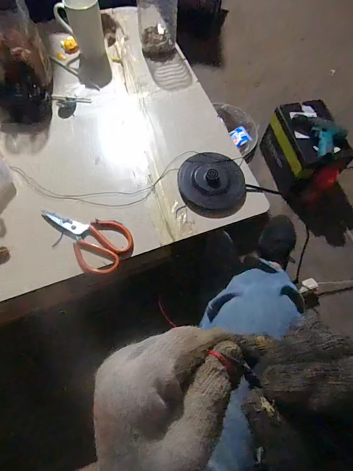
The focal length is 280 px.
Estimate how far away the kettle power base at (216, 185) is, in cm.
60.1
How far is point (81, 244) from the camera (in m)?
0.557
